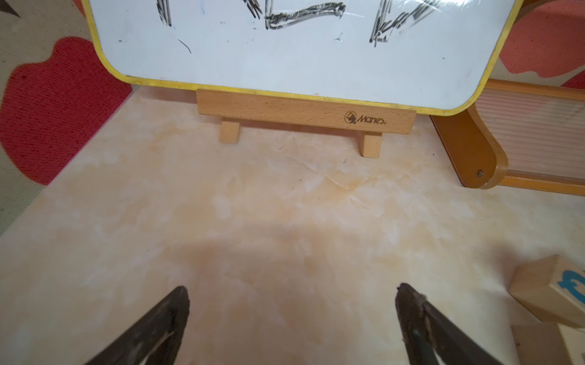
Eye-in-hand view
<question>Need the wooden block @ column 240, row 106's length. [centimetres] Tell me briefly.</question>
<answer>My estimate is 19.0 centimetres.</answer>
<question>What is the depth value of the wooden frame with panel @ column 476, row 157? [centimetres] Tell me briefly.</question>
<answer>Roughly 20.1 centimetres from the viewpoint.</answer>
